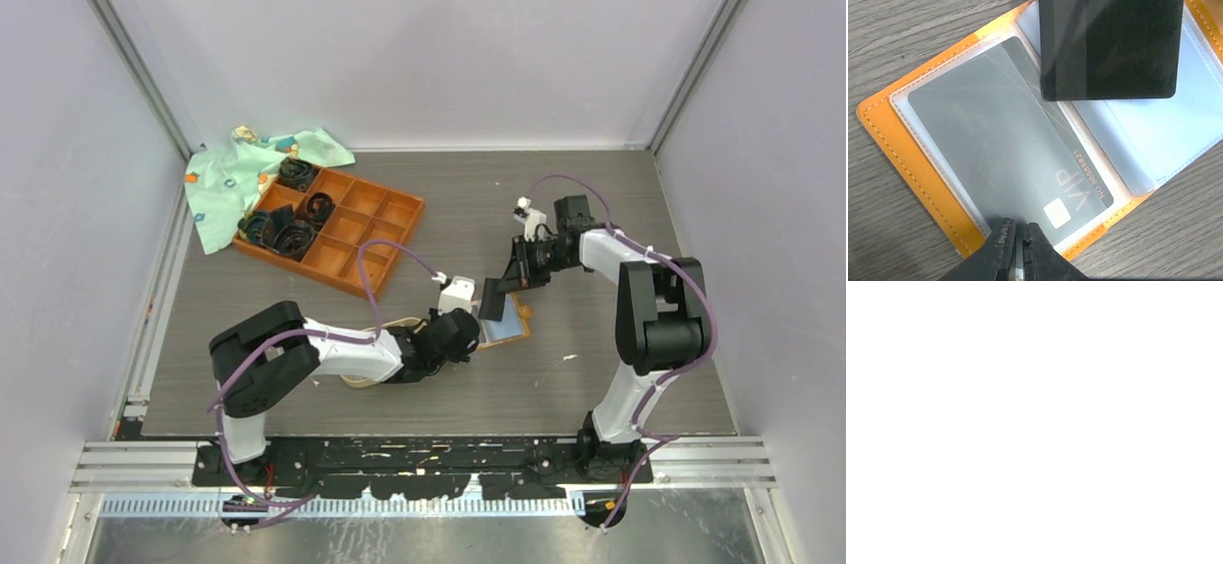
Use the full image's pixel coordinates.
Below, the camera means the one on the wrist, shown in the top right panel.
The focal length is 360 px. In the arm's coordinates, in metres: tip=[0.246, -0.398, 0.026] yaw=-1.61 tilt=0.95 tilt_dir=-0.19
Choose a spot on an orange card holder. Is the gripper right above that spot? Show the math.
Orange card holder: at (921, 177)
Going straight down, the gripper lands at: (1014, 229)
Gap right in the image ~ -0.039 m
Gap up in the image ~ 0.020 m
Image right, in the arm's axes = (cos(yaw), sin(yaw)) = (cos(-1.61), sin(-1.61)) = (-0.039, -0.999)
Image up, in the arm's axes = (-sin(yaw), cos(yaw)) = (0.999, -0.039)
Move = gap right * image right + gap up * image up = -0.039 * (-0.039, -0.999) + 0.020 * (0.999, -0.039) = (0.022, 0.038) m
Target = tip + move = (0.246, -0.398) + (0.022, 0.038) = (0.268, -0.360) m
Distance to move = sqrt(0.022**2 + 0.038**2) = 0.044 m
Lined up (within 0.02 m)? 0.044 >= 0.02, so no
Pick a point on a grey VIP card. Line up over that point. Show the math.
Grey VIP card: at (1004, 144)
Going straight down, the gripper lands at: (1014, 229)
Gap right in the image ~ -0.006 m
Gap up in the image ~ 0.035 m
Image right, in the arm's axes = (cos(yaw), sin(yaw)) = (cos(-1.61), sin(-1.61)) = (-0.039, -0.999)
Image up, in the arm's axes = (-sin(yaw), cos(yaw)) = (0.999, -0.039)
Move = gap right * image right + gap up * image up = -0.006 * (-0.039, -0.999) + 0.035 * (0.999, -0.039) = (0.035, 0.005) m
Target = tip + move = (0.246, -0.398) + (0.035, 0.005) = (0.281, -0.393) m
Distance to move = sqrt(0.035**2 + 0.005**2) = 0.035 m
Lined up before the move (within 0.02 m)? 0.035 >= 0.02, so no
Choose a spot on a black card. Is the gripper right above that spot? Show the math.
Black card: at (1110, 38)
Going straight down, the gripper lands at: (1014, 229)
Gap right in the image ~ 0.031 m
Gap up in the image ~ 0.073 m
Image right, in the arm's axes = (cos(yaw), sin(yaw)) = (cos(-1.61), sin(-1.61)) = (-0.039, -0.999)
Image up, in the arm's axes = (-sin(yaw), cos(yaw)) = (0.999, -0.039)
Move = gap right * image right + gap up * image up = 0.031 * (-0.039, -0.999) + 0.073 * (0.999, -0.039) = (0.072, -0.034) m
Target = tip + move = (0.246, -0.398) + (0.072, -0.034) = (0.318, -0.432) m
Distance to move = sqrt(0.072**2 + (-0.034)**2) = 0.080 m
Lined up (within 0.02 m)? 0.080 >= 0.02, so no
